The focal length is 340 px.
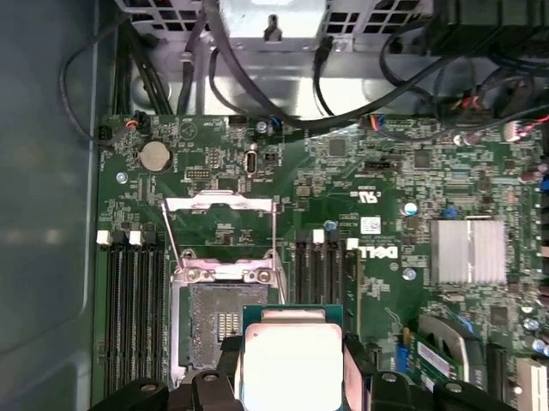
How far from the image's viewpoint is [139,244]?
0.21 meters

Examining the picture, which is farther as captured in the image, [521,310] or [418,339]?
[521,310]

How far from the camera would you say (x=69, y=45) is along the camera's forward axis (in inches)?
7.90

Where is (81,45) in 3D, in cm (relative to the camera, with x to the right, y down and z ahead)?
(-12.0, -10.3, 21.2)

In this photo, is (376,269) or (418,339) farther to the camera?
(376,269)

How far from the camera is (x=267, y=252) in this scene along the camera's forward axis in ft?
0.75

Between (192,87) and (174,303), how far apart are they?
0.506 feet

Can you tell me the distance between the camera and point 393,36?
0.23 metres

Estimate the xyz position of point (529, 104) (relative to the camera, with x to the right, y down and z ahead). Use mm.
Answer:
(175, -71, 229)

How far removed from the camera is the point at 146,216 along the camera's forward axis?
0.753ft

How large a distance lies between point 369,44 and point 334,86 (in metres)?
0.04

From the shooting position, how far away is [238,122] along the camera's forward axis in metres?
0.23

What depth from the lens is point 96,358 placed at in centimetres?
22.3

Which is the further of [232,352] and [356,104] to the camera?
[356,104]

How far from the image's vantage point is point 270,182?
23.1 cm

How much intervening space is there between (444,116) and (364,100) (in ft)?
0.18

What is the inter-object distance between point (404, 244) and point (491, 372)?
0.10 meters
